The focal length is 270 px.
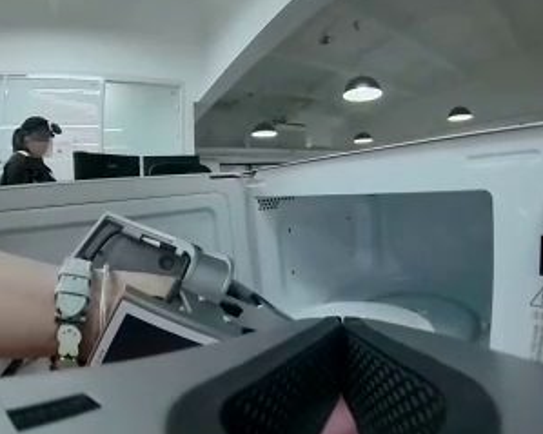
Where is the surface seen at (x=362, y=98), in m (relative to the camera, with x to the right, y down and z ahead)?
(1.121, -1.528, 3.183)

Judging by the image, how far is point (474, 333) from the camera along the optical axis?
0.793ft

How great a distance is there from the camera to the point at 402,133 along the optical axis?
5985mm

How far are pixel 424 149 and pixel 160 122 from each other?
3.544 meters

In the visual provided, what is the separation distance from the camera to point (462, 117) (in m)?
4.128

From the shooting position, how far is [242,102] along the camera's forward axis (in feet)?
18.782

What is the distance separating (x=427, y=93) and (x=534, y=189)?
6.786 meters

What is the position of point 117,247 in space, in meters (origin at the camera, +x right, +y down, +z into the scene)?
(-0.107, 0.022, 0.189)

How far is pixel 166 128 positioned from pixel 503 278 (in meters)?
3.602

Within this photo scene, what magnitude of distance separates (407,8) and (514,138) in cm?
410.0

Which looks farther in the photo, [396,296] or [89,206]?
[396,296]

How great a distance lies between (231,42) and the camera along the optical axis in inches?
91.83

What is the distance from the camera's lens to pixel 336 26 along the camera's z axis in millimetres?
3154

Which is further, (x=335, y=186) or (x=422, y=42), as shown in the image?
(x=422, y=42)

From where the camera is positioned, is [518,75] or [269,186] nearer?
[269,186]

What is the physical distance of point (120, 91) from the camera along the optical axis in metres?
2.972

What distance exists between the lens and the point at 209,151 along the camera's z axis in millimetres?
5755

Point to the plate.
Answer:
(373, 313)
